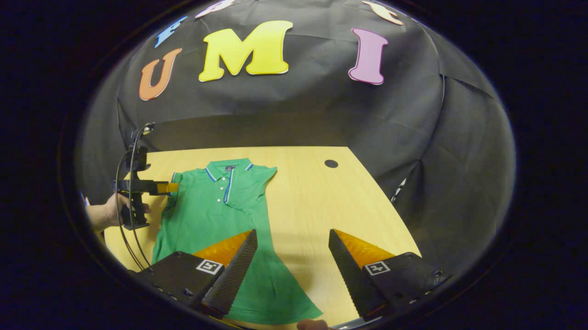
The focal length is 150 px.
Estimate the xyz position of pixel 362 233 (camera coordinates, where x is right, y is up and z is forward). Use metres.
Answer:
(0.173, -0.189, 0.313)

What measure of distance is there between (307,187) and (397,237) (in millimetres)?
328

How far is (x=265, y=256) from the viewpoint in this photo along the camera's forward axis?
9.89 inches

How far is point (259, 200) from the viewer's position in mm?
374

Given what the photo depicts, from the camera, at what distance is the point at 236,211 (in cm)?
34.2

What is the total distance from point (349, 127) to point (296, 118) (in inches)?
9.12

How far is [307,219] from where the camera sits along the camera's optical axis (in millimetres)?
348

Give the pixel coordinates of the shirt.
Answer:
(216, 206)

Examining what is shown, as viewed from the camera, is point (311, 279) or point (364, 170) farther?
point (364, 170)

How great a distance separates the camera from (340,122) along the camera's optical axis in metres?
0.551

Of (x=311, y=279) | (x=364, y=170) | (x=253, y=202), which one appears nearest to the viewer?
(x=311, y=279)

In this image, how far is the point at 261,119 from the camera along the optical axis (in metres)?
0.513

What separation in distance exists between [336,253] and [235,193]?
0.340 meters

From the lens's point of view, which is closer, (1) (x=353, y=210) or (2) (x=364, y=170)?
(1) (x=353, y=210)

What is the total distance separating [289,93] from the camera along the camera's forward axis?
0.444 m

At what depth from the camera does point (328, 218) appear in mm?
353

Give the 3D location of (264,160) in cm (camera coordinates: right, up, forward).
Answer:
(-11.1, 3.9, 54.0)

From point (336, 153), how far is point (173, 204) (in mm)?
655
